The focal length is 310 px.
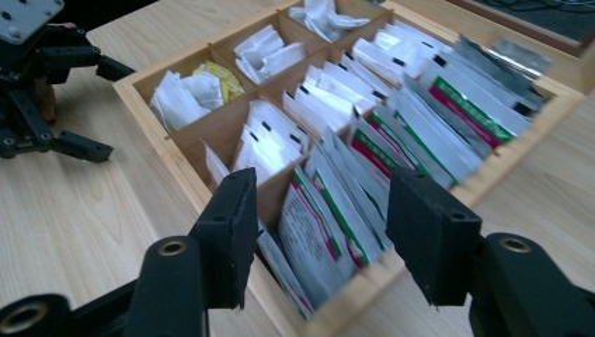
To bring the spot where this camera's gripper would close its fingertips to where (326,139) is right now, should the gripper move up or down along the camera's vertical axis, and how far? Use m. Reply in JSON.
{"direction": "up", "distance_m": 0.022}

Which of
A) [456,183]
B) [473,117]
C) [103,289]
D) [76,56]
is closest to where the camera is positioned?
[456,183]

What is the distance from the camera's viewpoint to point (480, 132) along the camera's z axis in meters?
0.180

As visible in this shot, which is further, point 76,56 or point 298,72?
point 76,56

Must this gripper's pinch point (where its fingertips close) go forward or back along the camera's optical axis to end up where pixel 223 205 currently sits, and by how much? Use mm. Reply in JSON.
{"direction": "back", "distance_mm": 35}

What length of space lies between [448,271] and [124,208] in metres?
0.257

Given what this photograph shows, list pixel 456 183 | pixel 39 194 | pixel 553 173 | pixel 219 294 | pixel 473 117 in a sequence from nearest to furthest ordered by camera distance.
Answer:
pixel 219 294
pixel 456 183
pixel 473 117
pixel 553 173
pixel 39 194

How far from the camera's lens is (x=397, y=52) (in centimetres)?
23.2

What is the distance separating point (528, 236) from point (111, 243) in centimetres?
31.3

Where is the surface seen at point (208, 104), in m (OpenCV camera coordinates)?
(-0.067, -0.048, 0.230)

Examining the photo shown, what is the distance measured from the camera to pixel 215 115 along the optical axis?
20.6 cm

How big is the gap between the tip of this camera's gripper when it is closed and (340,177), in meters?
0.046

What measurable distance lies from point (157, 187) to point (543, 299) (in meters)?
0.267

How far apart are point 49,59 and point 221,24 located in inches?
7.76

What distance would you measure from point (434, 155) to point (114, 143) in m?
0.284

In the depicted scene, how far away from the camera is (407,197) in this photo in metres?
0.088

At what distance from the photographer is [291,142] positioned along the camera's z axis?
0.658ft

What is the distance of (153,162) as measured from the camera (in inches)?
11.00

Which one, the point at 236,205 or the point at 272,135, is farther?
the point at 272,135

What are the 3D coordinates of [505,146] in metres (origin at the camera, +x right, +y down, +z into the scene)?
(0.119, -0.012, 0.173)

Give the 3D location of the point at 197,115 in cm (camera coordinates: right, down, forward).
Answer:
(-7.1, -3.7, 21.7)

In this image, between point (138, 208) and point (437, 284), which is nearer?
point (437, 284)

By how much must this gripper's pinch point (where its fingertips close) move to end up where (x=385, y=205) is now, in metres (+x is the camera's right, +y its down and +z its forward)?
(0.033, 0.011, 0.034)

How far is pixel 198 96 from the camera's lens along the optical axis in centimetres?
23.2

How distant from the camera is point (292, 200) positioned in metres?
0.180

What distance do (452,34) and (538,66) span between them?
6.2 centimetres

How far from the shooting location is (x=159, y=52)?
1.221 feet
